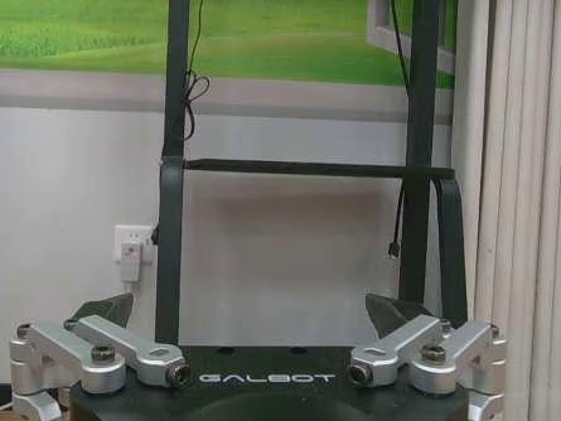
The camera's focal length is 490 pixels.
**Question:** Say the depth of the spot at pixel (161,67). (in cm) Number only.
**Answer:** 108.5

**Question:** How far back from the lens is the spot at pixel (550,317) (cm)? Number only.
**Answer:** 113.0

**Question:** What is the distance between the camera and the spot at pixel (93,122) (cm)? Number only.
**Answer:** 106.9

